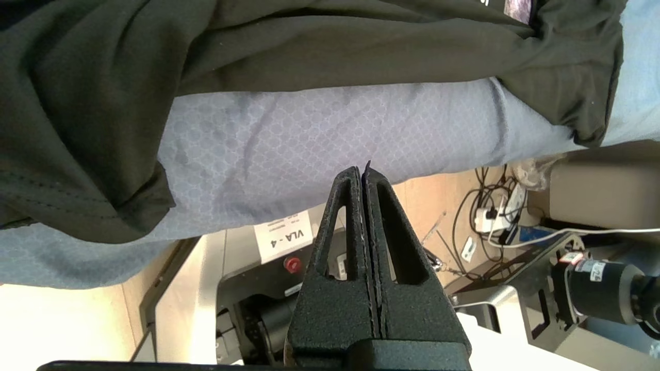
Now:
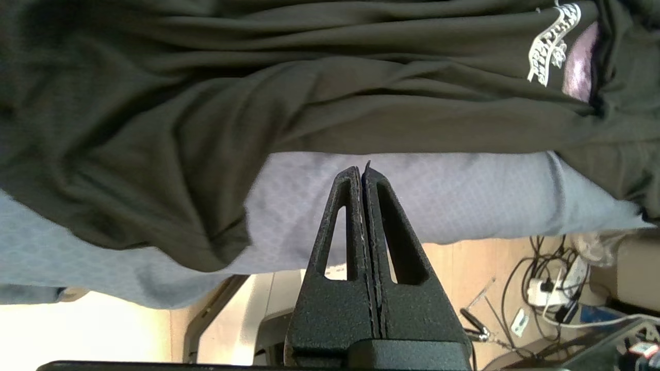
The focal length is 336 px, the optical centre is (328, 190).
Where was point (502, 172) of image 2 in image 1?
[447, 103]
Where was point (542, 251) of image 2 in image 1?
[487, 182]
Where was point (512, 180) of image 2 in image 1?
[457, 111]
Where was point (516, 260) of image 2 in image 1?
[464, 193]
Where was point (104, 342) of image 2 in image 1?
[51, 326]
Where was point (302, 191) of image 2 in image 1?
[228, 139]
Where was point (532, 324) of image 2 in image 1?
[479, 249]
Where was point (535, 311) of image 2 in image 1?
[482, 237]
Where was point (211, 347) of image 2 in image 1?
[169, 314]
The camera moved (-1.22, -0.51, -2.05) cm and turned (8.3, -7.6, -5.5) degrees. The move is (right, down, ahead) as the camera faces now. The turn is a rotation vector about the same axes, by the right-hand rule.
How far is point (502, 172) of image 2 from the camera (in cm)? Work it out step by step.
Same point in image 1: (447, 103)
Lens distortion: small
Corrected for the turn = (447, 103) rotated by (-8.3, 7.6, 5.5) degrees = (502, 164)
Shift in y = 164 - 172 = -8 px, too small to triangulate
Depth ≈ 25.7 cm
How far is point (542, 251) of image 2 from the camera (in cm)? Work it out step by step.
Same point in image 1: (487, 182)
Lens distortion: small
Corrected for the turn = (487, 182) rotated by (-8.3, 7.6, 5.5) degrees = (545, 251)
Shift in x = 545 - 542 = 3 px, too small to triangulate
Depth ≈ 124.9 cm
